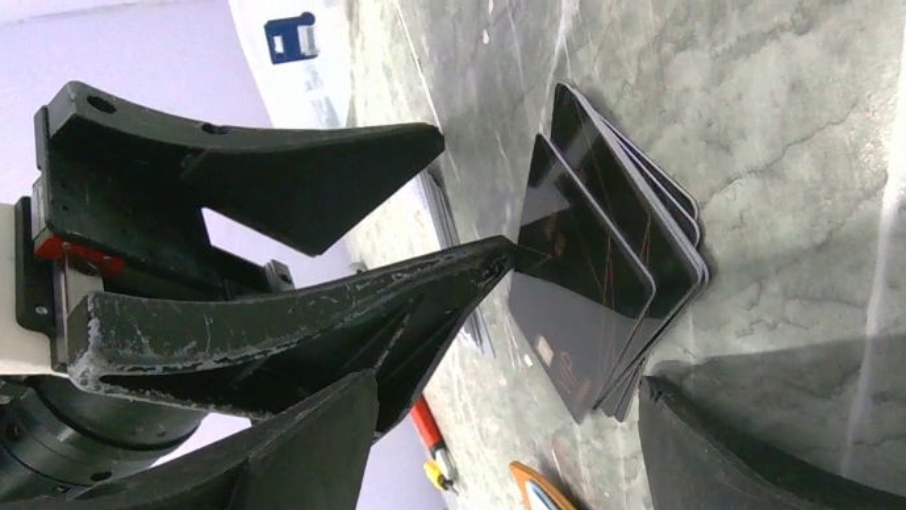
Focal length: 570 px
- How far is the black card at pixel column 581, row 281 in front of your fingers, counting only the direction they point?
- Estimated 2.7 cm.
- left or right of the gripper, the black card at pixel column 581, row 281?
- The answer is right.
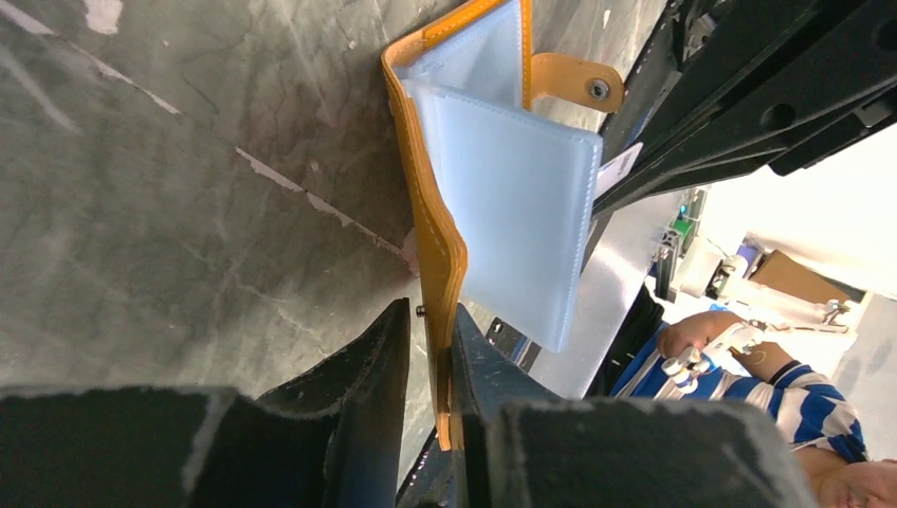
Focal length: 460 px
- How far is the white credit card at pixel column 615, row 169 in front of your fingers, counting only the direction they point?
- Estimated 5.8 cm.
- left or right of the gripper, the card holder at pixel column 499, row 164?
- The answer is right.
